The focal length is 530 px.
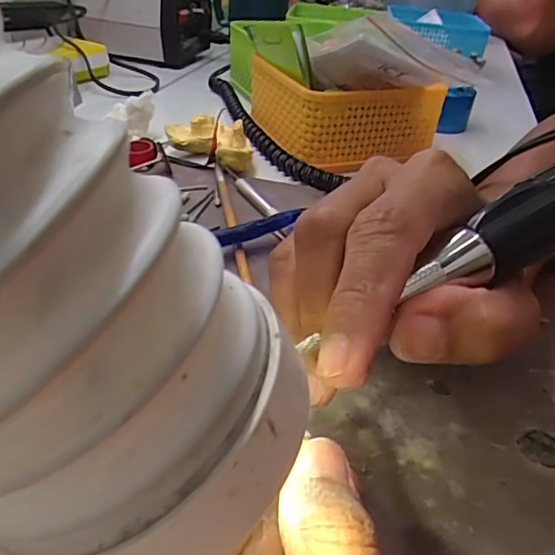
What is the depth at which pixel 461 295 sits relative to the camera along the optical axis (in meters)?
0.146

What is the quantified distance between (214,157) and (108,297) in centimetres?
35.9

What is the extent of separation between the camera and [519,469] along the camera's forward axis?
20.2 centimetres

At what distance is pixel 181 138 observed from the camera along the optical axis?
0.416 m

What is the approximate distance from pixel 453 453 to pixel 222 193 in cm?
22.9

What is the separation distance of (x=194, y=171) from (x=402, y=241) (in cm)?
28.5

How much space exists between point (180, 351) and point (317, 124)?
34.7cm

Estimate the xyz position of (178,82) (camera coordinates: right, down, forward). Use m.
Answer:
(-0.114, -0.226, 0.611)

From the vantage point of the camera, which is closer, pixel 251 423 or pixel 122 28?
pixel 251 423

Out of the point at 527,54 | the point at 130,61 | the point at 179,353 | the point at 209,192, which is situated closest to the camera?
the point at 179,353

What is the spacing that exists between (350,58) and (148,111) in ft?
0.557

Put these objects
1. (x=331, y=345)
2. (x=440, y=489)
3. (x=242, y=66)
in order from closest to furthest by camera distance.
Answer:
(x=331, y=345), (x=440, y=489), (x=242, y=66)

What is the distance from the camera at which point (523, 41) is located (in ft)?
3.146

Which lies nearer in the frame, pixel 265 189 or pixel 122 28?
pixel 265 189

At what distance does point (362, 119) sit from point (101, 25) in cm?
38.7

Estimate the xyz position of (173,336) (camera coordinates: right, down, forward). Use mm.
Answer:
(-14, 8, 72)

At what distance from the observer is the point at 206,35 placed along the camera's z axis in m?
0.656

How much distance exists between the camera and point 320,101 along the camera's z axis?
382 millimetres

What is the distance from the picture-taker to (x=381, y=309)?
0.133m

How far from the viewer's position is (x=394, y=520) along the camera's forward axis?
182 millimetres

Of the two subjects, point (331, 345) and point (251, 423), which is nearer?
point (251, 423)

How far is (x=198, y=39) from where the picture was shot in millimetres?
651

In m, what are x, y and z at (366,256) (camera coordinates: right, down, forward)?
(0.023, -0.005, 0.139)
